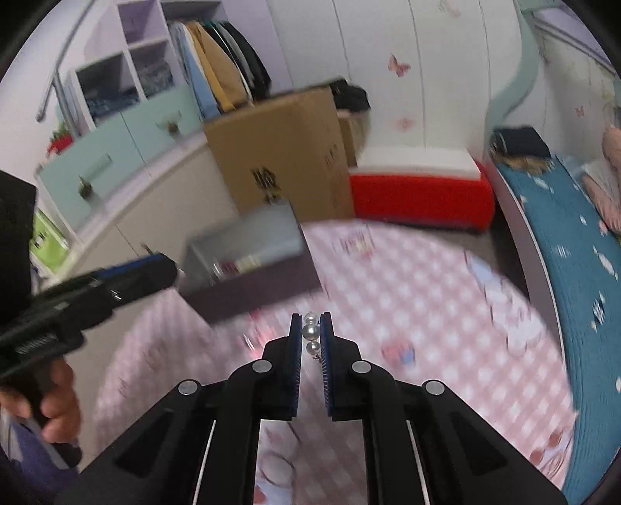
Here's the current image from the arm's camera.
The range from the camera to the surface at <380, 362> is 193 mm.
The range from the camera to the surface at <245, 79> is 914 mm.
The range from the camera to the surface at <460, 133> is 1055 mm.
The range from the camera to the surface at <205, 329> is 263 mm.
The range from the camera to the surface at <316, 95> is 714 mm.
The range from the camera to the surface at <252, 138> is 757 mm.
